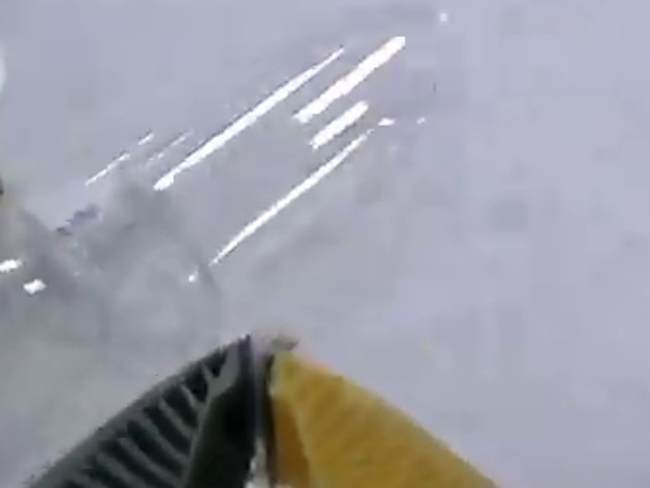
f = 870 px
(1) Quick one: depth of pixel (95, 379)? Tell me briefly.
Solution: The z-distance from the camera to pixel (95, 379) is 22.4 centimetres.
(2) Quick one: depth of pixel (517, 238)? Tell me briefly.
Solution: The z-distance from the camera to pixel (517, 238) is 23.5 centimetres.
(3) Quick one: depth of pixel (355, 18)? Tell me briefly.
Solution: The z-distance from the camera to pixel (355, 18) is 29.0 centimetres.
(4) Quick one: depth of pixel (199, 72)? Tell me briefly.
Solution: The z-distance from the camera to pixel (199, 72) is 28.6 centimetres.
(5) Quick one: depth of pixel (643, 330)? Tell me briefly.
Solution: The z-distance from the camera to pixel (643, 330) is 21.4 centimetres.
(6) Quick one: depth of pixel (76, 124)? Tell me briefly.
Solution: The z-distance from the camera to pixel (76, 124) is 27.9 centimetres.
